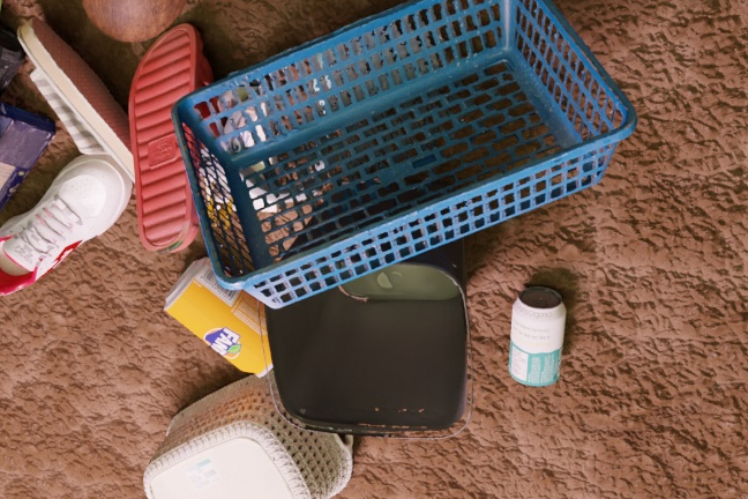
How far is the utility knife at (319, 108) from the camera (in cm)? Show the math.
Opposite edges: (327, 58), (315, 168)
True span parallel to the image plane ≈ 11.7 cm
Span in pixels = √((327 − 315)² + (168 − 58)²) = 111 px
Focal length ≈ 1060 px
Distance = focal length × true span / span in pixels = 1060 × 11.7 / 111 = 111.7 cm
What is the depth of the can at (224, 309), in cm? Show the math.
Opposite edges: (173, 287), (271, 366)
True span parallel to the image plane ≈ 14.7 cm
Span in pixels = √((271 − 173)² + (366 − 287)²) = 126 px
Distance = focal length × true span / span in pixels = 1060 × 14.7 / 126 = 123.7 cm
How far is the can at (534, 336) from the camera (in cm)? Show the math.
Opposite edges: (541, 285), (531, 386)
True span parallel to the image plane ≈ 10.9 cm
Span in pixels = √((541 − 531)² + (386 − 285)²) = 101 px
Distance = focal length × true span / span in pixels = 1060 × 10.9 / 101 = 114.4 cm
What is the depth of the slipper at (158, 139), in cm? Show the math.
Opposite edges: (178, 24), (155, 251)
True span parallel to the image plane ≈ 23.7 cm
Span in pixels = √((178 − 155)² + (251 − 24)²) = 228 px
Distance = focal length × true span / span in pixels = 1060 × 23.7 / 228 = 110.2 cm
